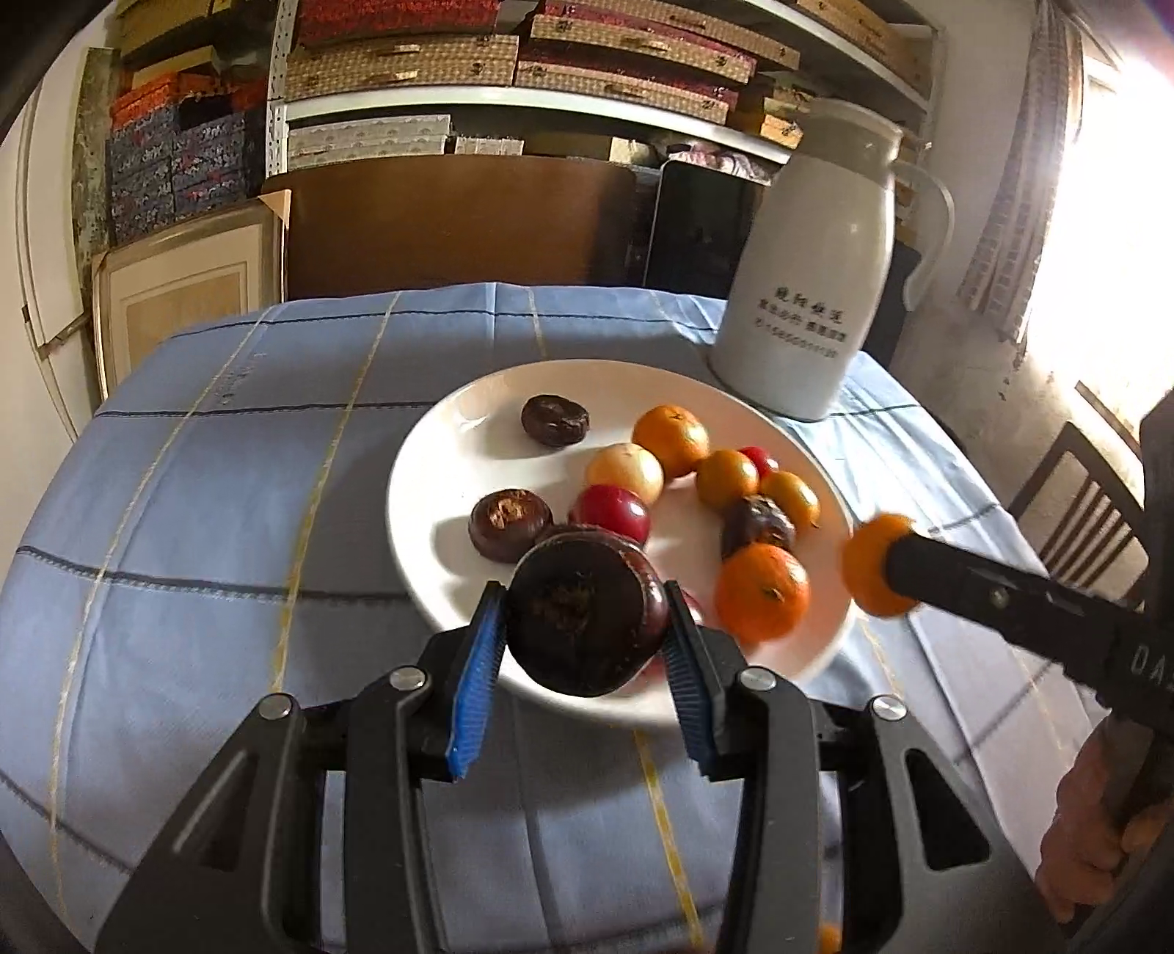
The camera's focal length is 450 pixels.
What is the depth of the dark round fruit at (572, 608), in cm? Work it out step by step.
Physical size ≈ 4.1 cm
Opposite edges: (509, 588), (662, 637)
Size in the image = sqrt((662 - 509)^2 + (637 - 588)^2) = 161 px
Depth = focal length * physical size / size in the image = 450 * 4.1 / 161 = 11.5 cm
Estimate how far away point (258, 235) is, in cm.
70.8
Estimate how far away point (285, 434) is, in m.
0.272
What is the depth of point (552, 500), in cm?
25.4
